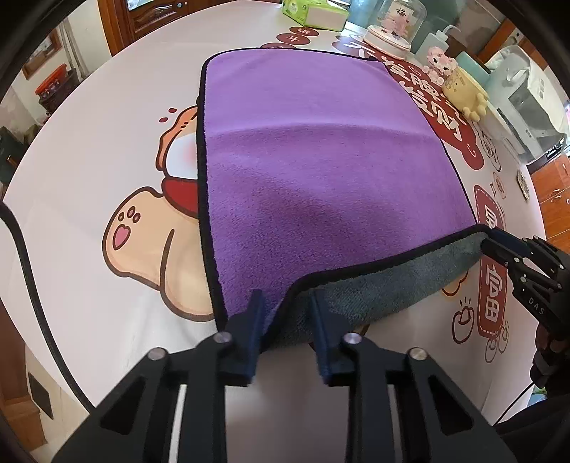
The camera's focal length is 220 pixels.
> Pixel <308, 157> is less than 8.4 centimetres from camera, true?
No
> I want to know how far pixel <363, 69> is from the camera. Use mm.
About 234 millimetres
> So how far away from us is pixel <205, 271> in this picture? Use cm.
About 13.3 centimetres
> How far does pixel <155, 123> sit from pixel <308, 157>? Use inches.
About 5.8 inches
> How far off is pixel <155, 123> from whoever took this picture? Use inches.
About 6.3 inches
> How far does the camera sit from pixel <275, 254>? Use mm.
About 141 millimetres
